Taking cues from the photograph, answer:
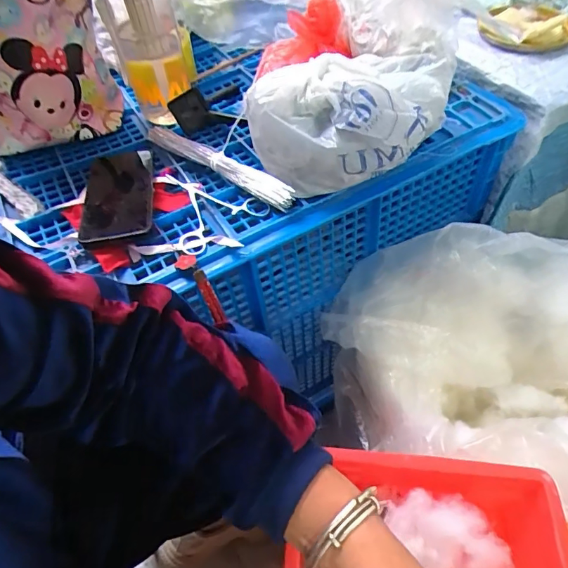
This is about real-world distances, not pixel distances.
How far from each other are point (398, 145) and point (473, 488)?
14.01 inches

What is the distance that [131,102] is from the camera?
2.228ft

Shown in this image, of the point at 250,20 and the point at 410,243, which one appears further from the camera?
the point at 250,20

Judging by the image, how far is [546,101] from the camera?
0.595m

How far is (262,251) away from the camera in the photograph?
486 mm

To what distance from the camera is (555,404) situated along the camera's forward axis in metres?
0.571

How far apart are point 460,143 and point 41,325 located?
51.1 centimetres

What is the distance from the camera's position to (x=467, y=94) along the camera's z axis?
607 millimetres

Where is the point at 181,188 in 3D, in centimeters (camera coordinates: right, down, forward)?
(-12.5, -11.5, 54.6)

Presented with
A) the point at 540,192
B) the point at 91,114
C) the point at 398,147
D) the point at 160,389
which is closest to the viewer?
the point at 160,389

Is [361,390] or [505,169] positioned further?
[505,169]

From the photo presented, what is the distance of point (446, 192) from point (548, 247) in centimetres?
15.2

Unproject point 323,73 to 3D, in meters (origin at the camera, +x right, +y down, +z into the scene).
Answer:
(0.042, -0.226, 0.485)

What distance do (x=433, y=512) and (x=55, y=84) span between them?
617 mm

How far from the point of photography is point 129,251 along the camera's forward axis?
1.594ft

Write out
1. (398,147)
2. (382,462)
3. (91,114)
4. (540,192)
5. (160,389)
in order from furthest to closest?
(540,192)
(91,114)
(398,147)
(382,462)
(160,389)

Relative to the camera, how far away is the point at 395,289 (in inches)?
21.96

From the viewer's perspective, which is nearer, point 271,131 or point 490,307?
point 271,131

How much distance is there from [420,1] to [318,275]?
0.384 m

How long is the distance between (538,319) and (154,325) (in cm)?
49.8

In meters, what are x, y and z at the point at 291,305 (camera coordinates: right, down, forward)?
(0.010, 0.029, 0.602)

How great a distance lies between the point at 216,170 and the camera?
0.552 meters

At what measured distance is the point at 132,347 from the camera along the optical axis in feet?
1.048
